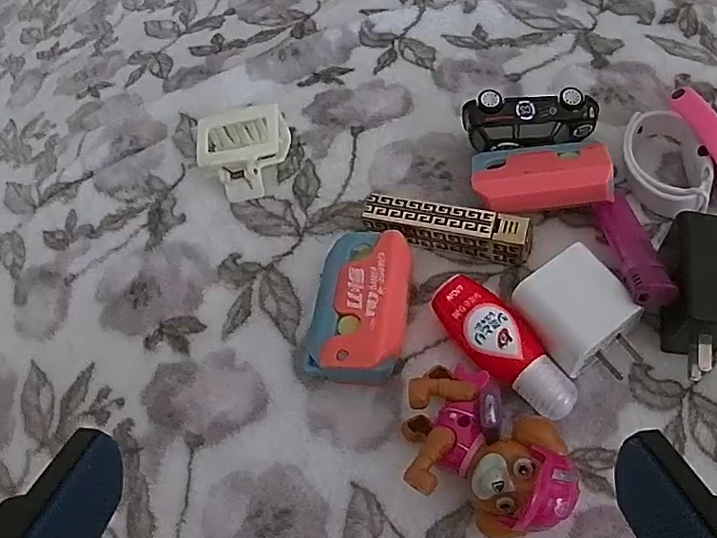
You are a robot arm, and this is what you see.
Q1. If a cover slid in from the right edge of the image, would the toy pup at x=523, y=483 be hidden before or after the white clip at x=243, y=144?
A1. before

Q2. If the toy pup were in the middle of the frame, which direction, right or left, would the camera turn to put the white clip there instead?
A2. left

Q3. A helper must lay a rope straight from the camera to one object. Which requires the longest rope, the toy pup or the white clip?
A3. the white clip

